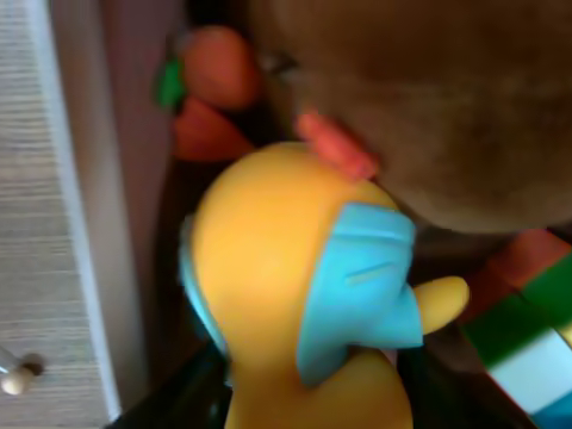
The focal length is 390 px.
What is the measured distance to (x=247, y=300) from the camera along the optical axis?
0.08 m

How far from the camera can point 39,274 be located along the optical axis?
0.18 metres

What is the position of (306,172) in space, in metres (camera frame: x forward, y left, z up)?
(0.081, -0.004, 0.009)

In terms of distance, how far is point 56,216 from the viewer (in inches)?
6.56

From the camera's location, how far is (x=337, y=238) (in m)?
0.07

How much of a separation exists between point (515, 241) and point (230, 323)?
0.418ft

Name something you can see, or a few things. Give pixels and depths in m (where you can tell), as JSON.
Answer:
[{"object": "brown plush toy", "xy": [497, 107]}, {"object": "orange carrot toy", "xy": [217, 72]}, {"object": "blue bill", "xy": [356, 284], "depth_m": 0.074}]

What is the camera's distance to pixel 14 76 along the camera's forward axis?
150 millimetres

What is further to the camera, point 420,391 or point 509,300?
point 509,300

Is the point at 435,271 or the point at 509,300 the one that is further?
the point at 435,271

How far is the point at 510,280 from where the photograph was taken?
136 mm

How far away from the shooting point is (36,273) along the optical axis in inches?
6.91

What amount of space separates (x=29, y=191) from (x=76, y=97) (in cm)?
11.3

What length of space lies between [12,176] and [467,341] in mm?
184

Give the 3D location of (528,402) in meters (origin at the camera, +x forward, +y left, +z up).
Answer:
(0.116, -0.078, -0.060)

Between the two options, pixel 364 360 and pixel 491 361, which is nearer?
pixel 364 360

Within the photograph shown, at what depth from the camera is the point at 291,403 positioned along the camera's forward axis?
0.07 m

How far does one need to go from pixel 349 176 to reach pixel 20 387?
19.2cm
